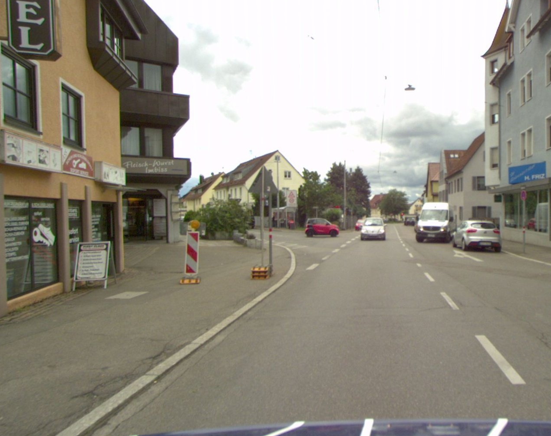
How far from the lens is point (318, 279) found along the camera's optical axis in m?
11.2

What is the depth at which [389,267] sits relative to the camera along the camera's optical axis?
1292 centimetres

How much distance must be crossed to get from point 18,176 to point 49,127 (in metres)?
1.55

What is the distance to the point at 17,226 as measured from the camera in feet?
27.1

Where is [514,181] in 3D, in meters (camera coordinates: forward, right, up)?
(18.91, 12.85, 1.95)

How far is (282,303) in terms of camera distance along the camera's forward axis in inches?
323

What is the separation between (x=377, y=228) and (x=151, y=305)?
20.6 metres

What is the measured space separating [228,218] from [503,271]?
15502 millimetres

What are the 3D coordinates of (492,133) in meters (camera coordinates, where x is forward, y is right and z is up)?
(25.03, 15.25, 5.96)

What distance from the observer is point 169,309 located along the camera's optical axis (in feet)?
26.2

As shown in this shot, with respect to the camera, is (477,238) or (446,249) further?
(446,249)

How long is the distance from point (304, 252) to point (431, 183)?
59.9m

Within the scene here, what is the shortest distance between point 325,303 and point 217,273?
582 centimetres

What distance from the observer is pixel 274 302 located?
8.44 meters

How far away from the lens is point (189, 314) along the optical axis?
7.53m

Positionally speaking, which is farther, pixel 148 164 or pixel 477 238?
pixel 148 164

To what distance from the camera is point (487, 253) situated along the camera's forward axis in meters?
16.3

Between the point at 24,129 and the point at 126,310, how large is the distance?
12.4 feet

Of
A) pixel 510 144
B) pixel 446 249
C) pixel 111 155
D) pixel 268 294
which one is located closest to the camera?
pixel 268 294

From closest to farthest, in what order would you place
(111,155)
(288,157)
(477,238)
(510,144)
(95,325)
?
(95,325), (111,155), (477,238), (510,144), (288,157)

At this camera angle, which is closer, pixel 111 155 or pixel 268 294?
pixel 268 294

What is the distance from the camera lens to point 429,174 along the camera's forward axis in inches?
2874

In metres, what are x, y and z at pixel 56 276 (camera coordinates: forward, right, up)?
(9.51, -4.30, -1.22)
